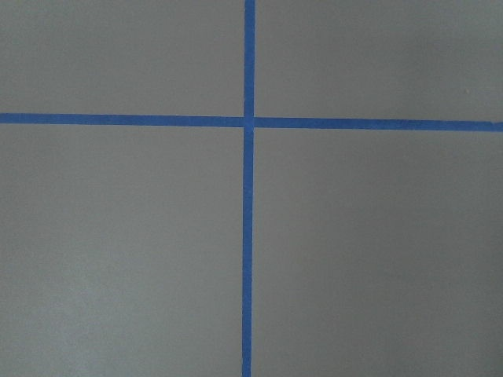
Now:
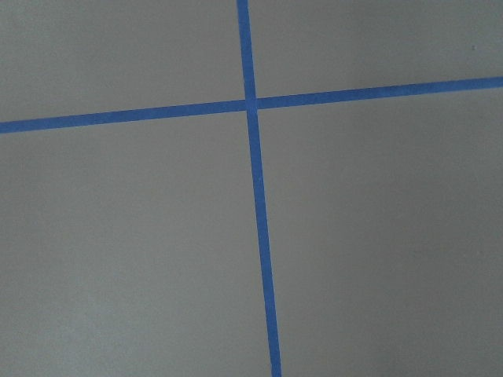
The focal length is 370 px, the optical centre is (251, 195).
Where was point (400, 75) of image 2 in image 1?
[392, 109]
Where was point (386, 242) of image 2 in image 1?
[360, 263]
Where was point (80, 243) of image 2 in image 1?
[80, 231]
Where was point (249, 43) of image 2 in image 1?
[253, 65]
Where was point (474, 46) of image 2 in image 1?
[466, 90]
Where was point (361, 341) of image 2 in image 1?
[326, 349]
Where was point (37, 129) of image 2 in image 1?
[50, 123]
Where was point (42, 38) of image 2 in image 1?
[62, 40]
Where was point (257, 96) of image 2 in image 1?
[255, 115]
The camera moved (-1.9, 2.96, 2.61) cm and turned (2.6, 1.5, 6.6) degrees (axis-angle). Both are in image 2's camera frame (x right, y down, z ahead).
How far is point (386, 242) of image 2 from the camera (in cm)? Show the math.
In image 1: (360, 263)
Lens distortion: small
Corrected for the turn = (360, 263) rotated by (-2.6, -1.5, -6.6) degrees = (359, 267)
Shift in x = 359 - 386 = -27 px
Pixels from centre = 359 - 251 = 108 px
Depth = (focal length * move right - pixels from centre * move ahead) / shift = (370 * (-1.9) - 108 * 2.61) / (-27) = (-703 - 281.88) / (-27) = -984.88 / (-27) = 36.5 cm
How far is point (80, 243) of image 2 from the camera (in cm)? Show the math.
In image 1: (80, 231)
Lens distortion: small
Corrected for the turn = (80, 231) rotated by (-2.6, -1.5, -6.6) degrees = (73, 269)
Shift in y = 269 - 243 = 26 px
Pixels from centre = 269 - 195 = 74 px
Depth = (focal length * move down - pixels from centre * move ahead) / shift = (370 * 2.96 - 74 * 2.61) / 26 = (1095.2 - 193.14) / 26 = 902.06 / 26 = 34.7 cm
